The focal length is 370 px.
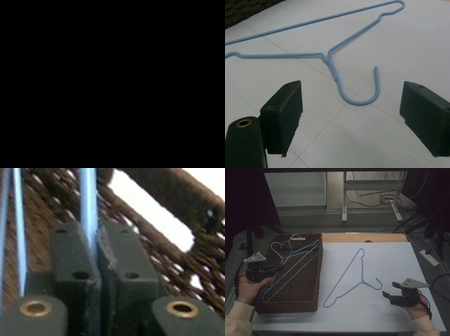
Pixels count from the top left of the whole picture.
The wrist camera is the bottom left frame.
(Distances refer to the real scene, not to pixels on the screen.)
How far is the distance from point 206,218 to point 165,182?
34 mm

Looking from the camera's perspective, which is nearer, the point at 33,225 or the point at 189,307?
the point at 189,307

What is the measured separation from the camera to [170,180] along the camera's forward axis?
0.239 m

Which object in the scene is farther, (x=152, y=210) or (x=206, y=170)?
(x=206, y=170)

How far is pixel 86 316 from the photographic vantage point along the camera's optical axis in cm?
8.8

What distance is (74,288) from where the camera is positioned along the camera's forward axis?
3.38 inches

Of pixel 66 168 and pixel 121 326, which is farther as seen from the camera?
pixel 66 168

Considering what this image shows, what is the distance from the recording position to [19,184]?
13.52 inches

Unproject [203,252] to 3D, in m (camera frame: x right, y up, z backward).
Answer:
(0.056, -0.001, -0.242)

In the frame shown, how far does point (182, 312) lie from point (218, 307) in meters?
0.173

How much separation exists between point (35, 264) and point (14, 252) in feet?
0.066

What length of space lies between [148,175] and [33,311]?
18.5cm

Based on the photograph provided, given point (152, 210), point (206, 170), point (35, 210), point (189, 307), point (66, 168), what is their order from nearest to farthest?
point (189, 307) < point (66, 168) < point (35, 210) < point (152, 210) < point (206, 170)

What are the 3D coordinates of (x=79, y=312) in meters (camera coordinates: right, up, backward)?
(-0.008, -0.014, -0.087)

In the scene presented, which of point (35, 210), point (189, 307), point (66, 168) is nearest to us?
point (189, 307)

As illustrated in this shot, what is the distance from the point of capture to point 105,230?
0.367ft

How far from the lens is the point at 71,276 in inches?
3.44

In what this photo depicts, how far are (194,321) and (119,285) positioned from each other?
1.8cm

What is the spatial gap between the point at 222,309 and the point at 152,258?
5.9 centimetres

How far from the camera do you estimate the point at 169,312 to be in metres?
0.080

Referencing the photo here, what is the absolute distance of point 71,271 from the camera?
0.090 meters

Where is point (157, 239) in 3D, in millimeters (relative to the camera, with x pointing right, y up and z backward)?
(30, 8, -268)

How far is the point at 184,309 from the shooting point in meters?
0.084
